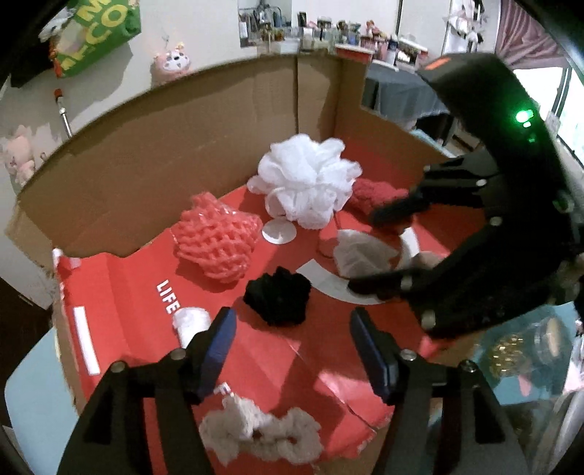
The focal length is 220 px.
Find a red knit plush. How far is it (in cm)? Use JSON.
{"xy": [215, 236], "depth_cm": 14.7}
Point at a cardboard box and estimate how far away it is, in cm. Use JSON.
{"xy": [122, 180], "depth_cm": 13.6}
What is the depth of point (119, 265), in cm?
17.1
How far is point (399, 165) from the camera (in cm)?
21.7
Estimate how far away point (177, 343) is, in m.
0.146
